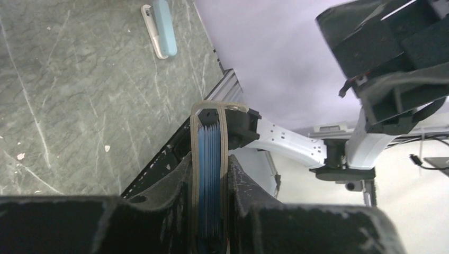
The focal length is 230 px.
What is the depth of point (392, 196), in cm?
103.1
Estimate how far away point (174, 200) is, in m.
0.073
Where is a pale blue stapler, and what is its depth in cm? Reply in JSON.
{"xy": [161, 32], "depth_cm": 44.1}
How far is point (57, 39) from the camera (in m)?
0.312
